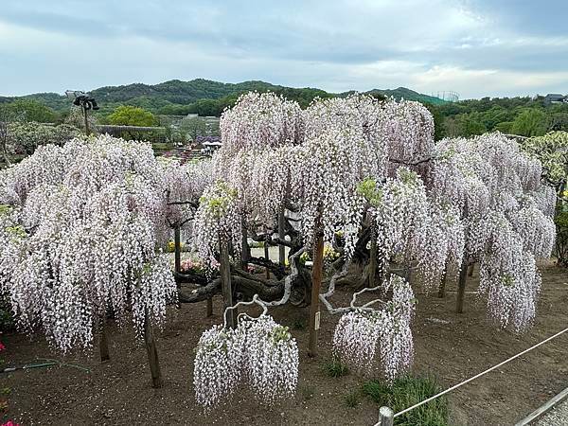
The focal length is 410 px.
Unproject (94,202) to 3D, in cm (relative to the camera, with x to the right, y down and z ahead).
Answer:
(-196, -11, 427)

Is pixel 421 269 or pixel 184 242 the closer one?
pixel 421 269

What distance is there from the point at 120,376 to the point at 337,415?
8.57ft

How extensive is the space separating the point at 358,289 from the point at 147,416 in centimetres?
443

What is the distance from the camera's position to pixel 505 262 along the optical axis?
5980 mm

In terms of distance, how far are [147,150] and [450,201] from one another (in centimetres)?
424

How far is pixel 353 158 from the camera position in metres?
4.34

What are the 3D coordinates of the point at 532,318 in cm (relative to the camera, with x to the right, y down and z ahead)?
(389, 165, 648)

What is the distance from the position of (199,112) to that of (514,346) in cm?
6093

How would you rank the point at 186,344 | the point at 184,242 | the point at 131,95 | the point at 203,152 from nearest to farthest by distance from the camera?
the point at 186,344, the point at 184,242, the point at 203,152, the point at 131,95

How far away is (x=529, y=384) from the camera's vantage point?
521cm

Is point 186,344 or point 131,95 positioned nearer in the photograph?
point 186,344

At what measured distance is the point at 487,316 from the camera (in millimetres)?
6664

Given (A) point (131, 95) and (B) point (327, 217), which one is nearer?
(B) point (327, 217)

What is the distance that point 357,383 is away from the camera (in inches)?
191

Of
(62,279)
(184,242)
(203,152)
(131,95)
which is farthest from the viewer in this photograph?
(131,95)

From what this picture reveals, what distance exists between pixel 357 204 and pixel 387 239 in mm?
527

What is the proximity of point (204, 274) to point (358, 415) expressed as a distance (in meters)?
3.48

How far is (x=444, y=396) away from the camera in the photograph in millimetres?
4570

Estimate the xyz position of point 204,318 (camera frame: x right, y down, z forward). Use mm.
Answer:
(-1254, 1675, 6570)

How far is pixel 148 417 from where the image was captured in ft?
14.0

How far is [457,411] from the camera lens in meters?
4.53

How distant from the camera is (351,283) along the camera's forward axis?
7785 millimetres
